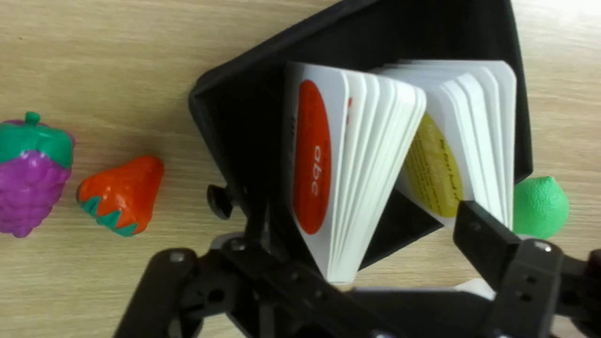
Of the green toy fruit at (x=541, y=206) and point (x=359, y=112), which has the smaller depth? Point (x=359, y=112).
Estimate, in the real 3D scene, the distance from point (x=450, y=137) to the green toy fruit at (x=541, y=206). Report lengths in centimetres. Around 17.5 centimetres.
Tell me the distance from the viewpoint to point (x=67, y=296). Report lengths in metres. Around 0.257 metres.
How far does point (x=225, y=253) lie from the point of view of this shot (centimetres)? Around 11.2 centimetres.
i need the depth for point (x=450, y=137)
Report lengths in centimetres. Around 15.1 centimetres.
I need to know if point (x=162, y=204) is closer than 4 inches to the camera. No.
